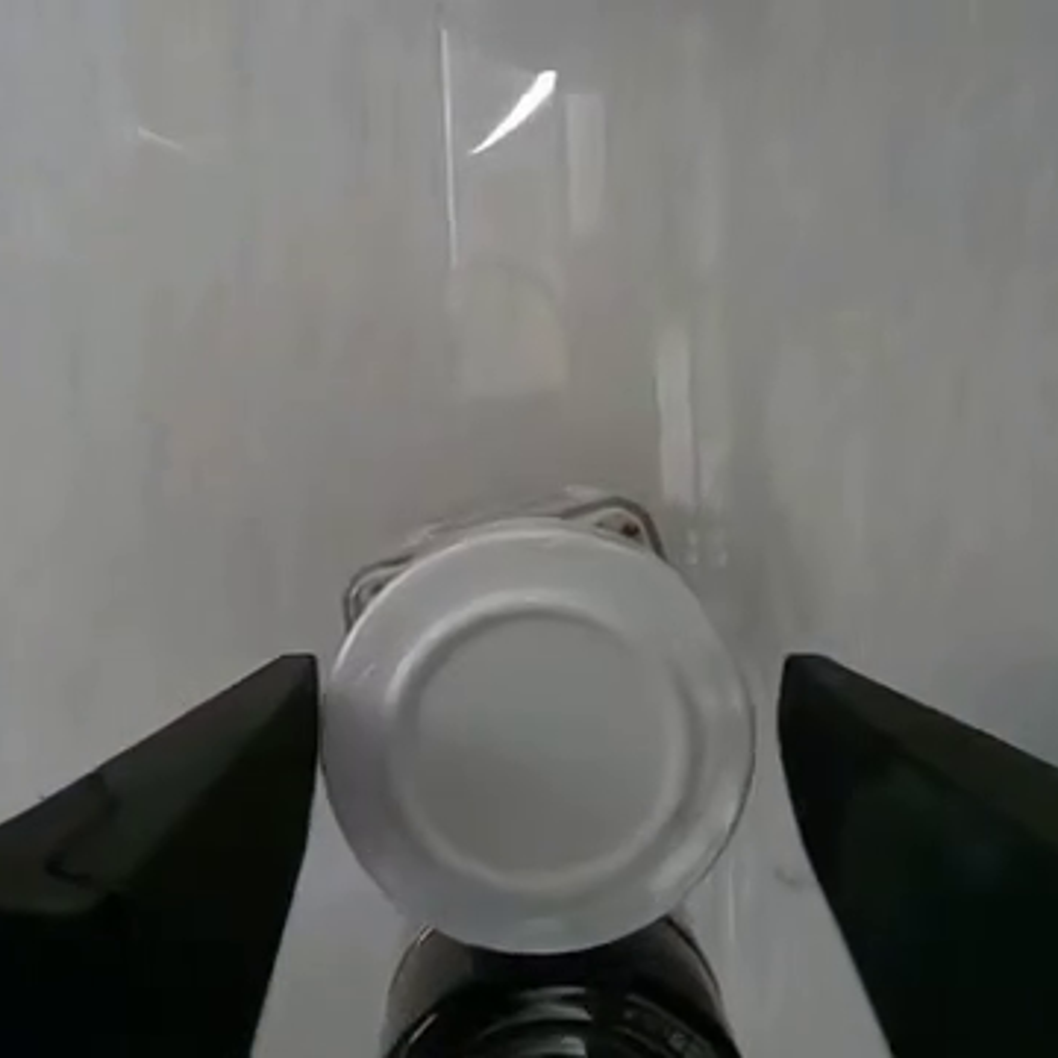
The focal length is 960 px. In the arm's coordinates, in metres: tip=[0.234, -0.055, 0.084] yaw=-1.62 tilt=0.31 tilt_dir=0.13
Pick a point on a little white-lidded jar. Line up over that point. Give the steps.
Little white-lidded jar: pixel (539, 730)
Where the gripper would land: (561, 704)
Offset right in the picture ≈ -0.003 m
Offset up in the picture ≈ 0.000 m
Picture right, in the arm's axes = (cos(yaw), sin(yaw)) = (cos(-1.62), sin(-1.62)) = (-0.049, -0.999)
Picture up, in the arm's axes = (-sin(yaw), cos(yaw)) = (0.999, -0.049)
Move = offset right · picture right + offset up · picture up = -0.003 · (-0.049, -0.999) + 0.000 · (0.999, -0.049) = (0.000, 0.003) m
Target = tip + move = (0.234, -0.055) + (0.000, 0.003) = (0.234, -0.052) m
Distance to move = √(0.000² + 0.003²) = 0.003 m
Lined up already (within 0.02 m)? 0.003 < 0.02, so yes
